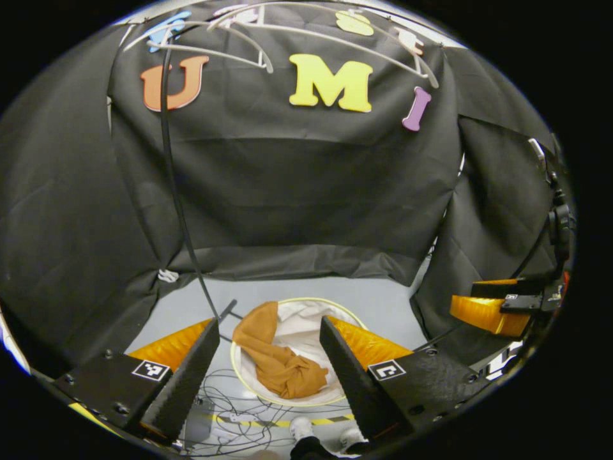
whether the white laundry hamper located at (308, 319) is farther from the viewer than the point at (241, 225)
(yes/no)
No
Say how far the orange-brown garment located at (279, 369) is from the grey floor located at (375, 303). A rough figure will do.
Roughly 83 cm
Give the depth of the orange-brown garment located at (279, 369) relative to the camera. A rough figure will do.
Roughly 47 cm
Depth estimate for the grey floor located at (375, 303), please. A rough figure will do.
Roughly 113 cm
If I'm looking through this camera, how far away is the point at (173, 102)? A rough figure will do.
Roughly 48 cm
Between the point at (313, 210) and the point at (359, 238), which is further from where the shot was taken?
The point at (359, 238)
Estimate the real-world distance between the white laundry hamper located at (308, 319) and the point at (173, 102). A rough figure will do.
Roughly 100 cm
